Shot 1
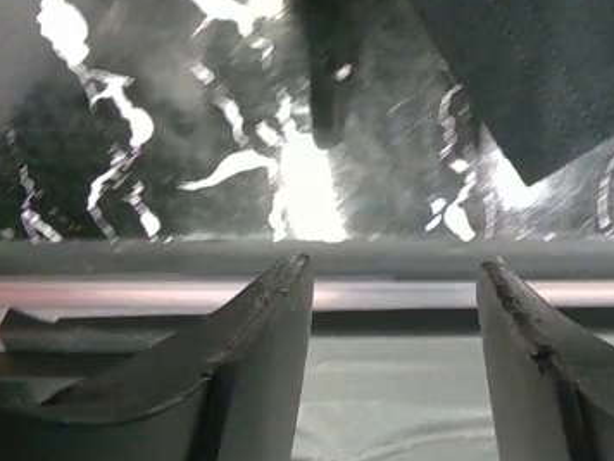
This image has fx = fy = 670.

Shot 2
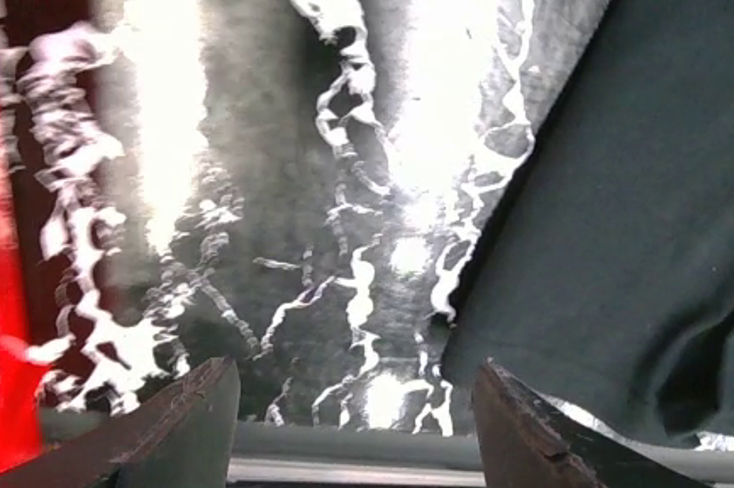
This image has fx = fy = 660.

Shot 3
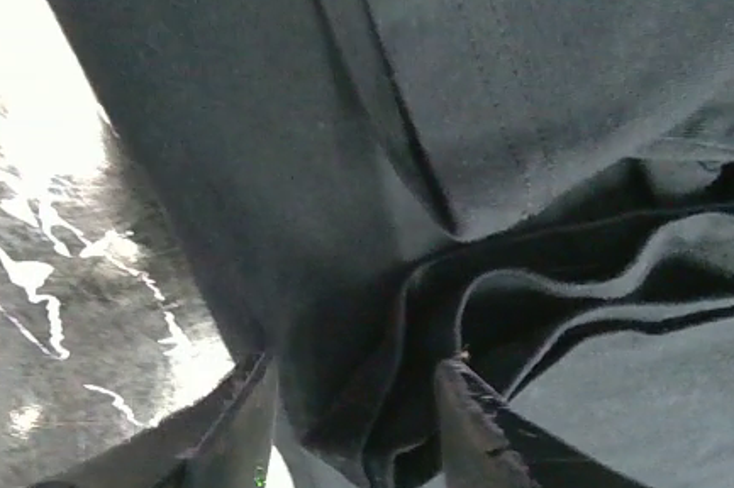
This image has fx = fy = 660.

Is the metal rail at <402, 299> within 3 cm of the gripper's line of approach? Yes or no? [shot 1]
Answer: No.
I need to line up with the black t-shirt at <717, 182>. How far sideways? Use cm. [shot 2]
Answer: 13.2 cm to the right.
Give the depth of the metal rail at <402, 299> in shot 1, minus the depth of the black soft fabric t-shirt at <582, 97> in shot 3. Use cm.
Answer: 7.5 cm.
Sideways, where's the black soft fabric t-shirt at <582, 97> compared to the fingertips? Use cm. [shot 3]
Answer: 4.4 cm to the right.
